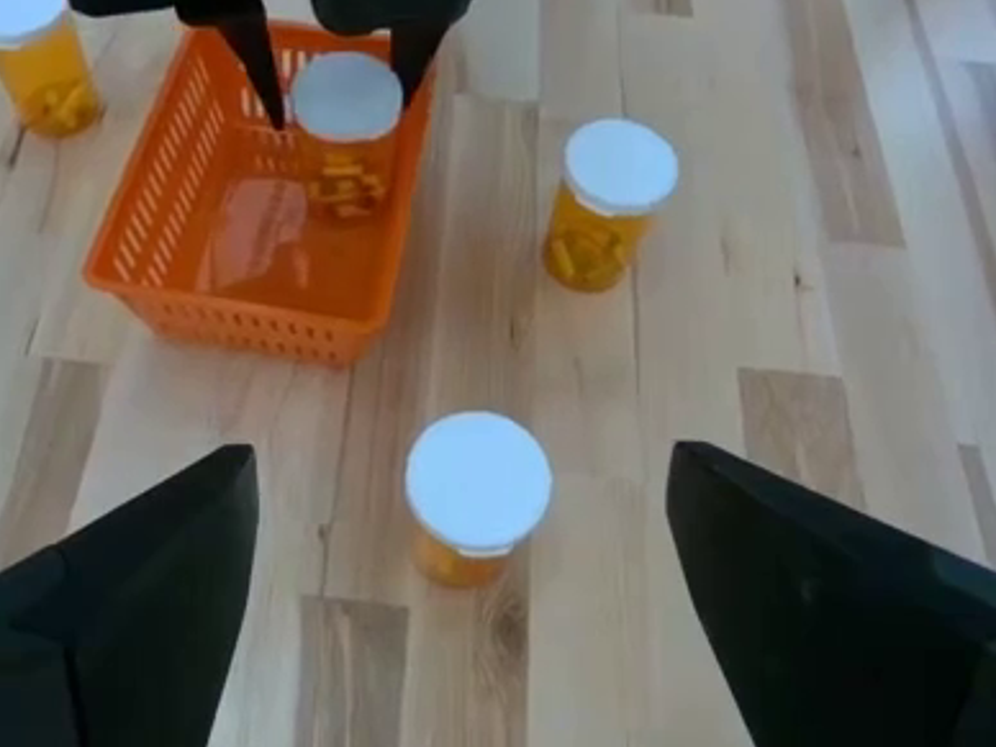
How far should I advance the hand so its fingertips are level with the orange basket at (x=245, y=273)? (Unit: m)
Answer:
About 0.262 meters
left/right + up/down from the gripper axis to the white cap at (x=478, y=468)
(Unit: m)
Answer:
Right 0.015 meters, down 0.073 meters
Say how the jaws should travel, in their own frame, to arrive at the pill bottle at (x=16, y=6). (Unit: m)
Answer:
Left 0.177 meters, up 0.068 meters, forward 0.290 meters
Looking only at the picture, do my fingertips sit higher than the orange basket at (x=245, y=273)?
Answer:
No
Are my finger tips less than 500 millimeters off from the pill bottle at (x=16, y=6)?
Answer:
Yes
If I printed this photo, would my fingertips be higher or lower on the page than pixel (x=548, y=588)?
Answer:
Higher
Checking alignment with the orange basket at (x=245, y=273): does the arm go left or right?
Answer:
Left
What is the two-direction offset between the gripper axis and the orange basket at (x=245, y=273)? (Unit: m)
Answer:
Left 0.079 meters, down 0.045 meters
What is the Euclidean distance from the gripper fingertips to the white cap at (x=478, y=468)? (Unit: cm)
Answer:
About 15.4 centimeters
